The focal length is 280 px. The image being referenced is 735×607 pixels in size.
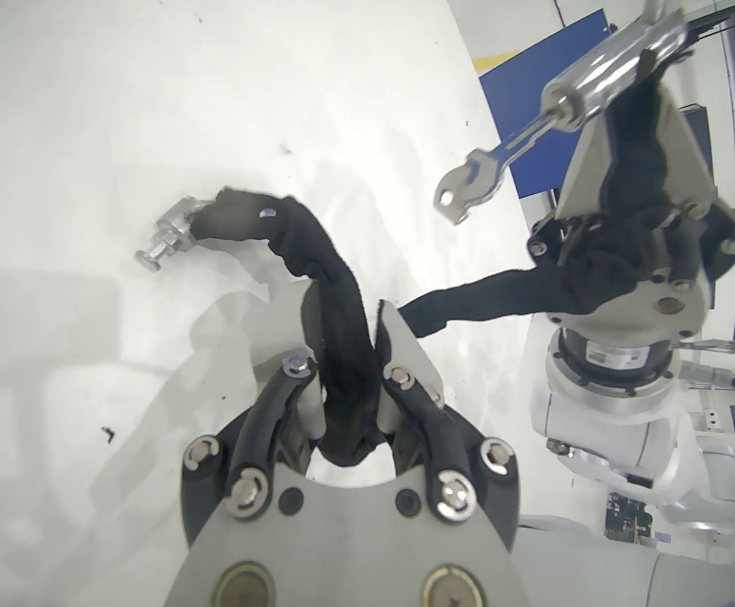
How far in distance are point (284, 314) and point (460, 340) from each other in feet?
0.82

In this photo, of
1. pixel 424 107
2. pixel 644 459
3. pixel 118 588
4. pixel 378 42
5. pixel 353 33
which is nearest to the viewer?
pixel 118 588

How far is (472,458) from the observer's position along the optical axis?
0.231 feet

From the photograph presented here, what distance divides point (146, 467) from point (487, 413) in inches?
13.85

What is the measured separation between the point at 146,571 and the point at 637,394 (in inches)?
10.79

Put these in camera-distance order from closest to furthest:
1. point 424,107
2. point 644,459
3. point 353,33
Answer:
1. point 644,459
2. point 353,33
3. point 424,107

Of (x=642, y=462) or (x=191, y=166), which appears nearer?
(x=191, y=166)

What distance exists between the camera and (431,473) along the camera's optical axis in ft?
0.21

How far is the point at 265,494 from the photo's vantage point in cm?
5.8

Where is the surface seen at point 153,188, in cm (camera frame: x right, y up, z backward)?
(-9.0, 5.4, -12.0)

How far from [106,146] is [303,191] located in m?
0.10

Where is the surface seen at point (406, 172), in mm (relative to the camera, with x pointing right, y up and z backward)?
(53, 130, -261)

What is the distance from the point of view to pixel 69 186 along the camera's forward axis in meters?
0.10

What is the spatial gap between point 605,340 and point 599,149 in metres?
0.10

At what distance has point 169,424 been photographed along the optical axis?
116mm

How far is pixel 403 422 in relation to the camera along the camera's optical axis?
0.266ft

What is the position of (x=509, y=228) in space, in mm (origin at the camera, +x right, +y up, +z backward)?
(269, 136, -460)

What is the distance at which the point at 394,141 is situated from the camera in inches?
9.97

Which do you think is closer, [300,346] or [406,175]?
[300,346]

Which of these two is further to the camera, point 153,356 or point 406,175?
point 406,175

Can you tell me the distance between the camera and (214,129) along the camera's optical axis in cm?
14.1

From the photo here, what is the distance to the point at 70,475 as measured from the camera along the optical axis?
92 mm

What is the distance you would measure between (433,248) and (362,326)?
0.20 meters
